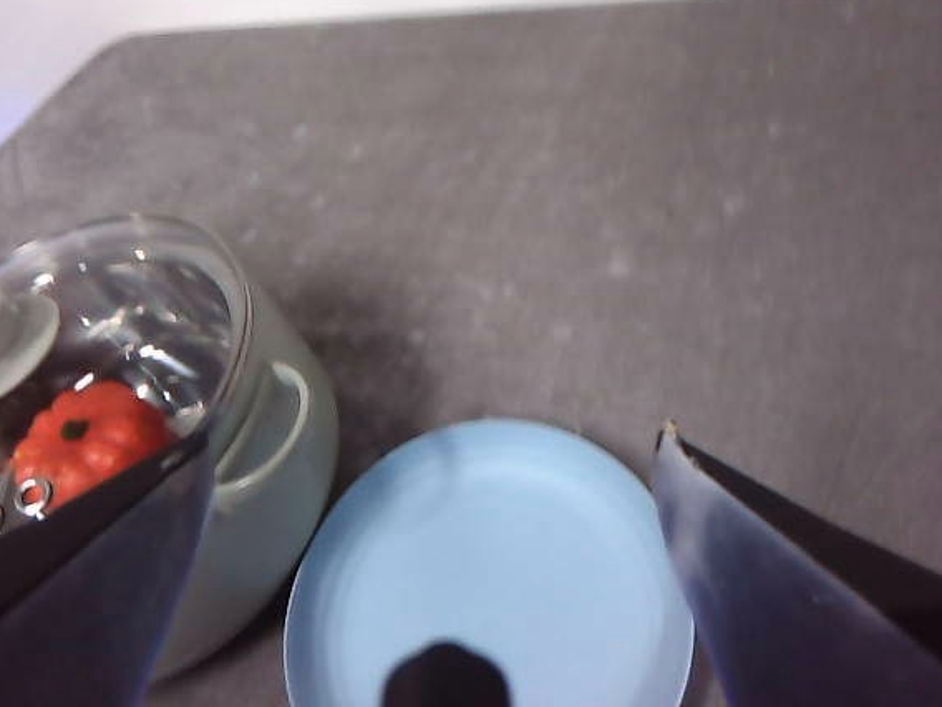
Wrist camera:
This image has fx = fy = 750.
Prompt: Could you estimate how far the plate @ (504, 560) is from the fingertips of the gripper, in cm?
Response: 4.8 cm

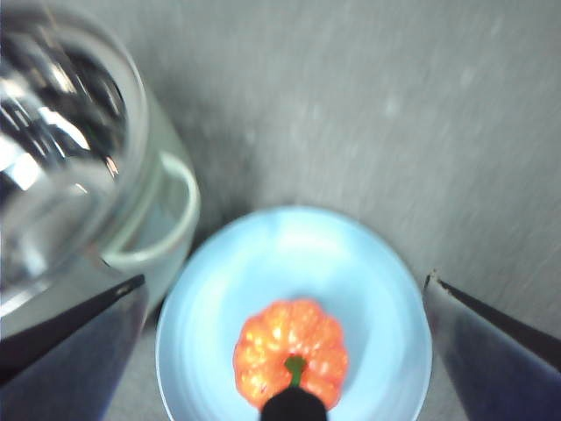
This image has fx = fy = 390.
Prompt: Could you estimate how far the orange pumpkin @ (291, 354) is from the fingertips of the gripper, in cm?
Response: 13.5 cm

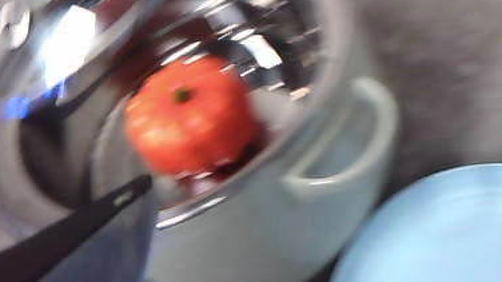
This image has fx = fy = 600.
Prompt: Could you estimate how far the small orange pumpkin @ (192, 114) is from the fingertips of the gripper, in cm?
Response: 24.5 cm

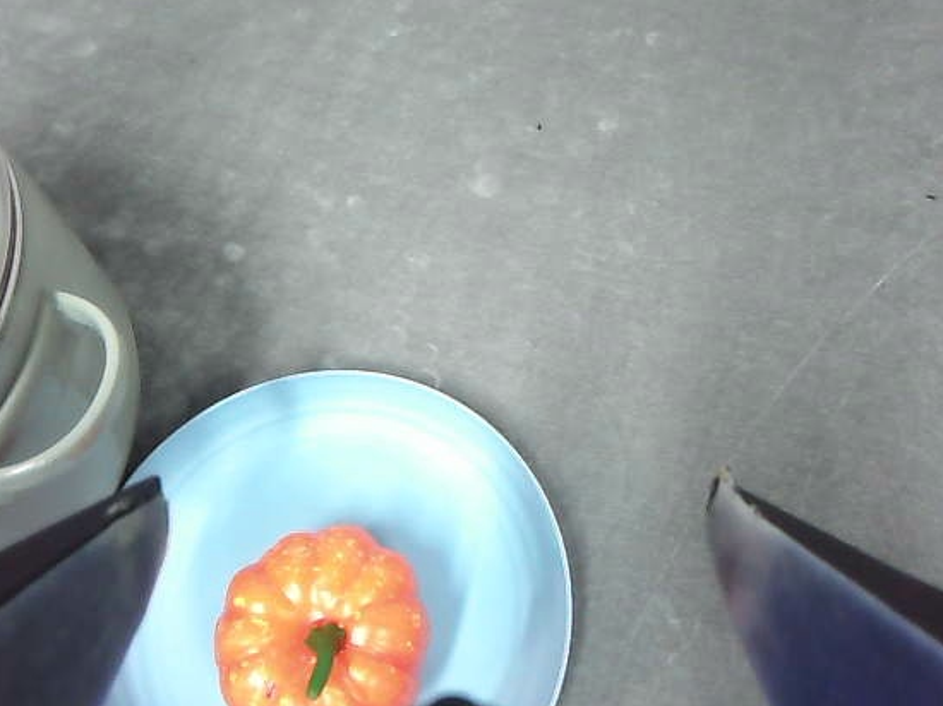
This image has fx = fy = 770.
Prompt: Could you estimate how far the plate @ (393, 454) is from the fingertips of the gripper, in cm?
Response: 22.8 cm

